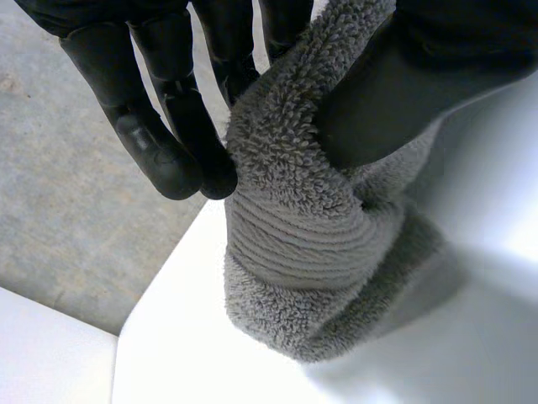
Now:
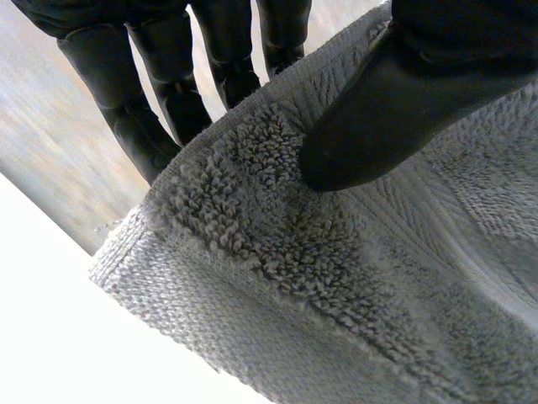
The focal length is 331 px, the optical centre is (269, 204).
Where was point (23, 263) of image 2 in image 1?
out of view
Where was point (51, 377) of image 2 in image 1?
out of view
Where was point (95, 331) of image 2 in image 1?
out of view
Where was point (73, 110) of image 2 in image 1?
out of view
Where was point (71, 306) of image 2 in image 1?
out of view
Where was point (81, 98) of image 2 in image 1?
out of view
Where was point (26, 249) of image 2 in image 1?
out of view
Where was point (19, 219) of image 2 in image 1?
out of view
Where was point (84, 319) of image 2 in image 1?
out of view
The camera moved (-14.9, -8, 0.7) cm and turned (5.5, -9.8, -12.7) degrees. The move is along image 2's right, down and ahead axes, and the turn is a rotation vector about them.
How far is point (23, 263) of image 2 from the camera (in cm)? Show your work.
In image 1: out of view, so can't triangulate
Estimated depth ≈ 55.5 cm
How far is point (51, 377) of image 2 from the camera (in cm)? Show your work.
In image 1: out of view, so can't triangulate
Estimated depth ≈ 49.5 cm
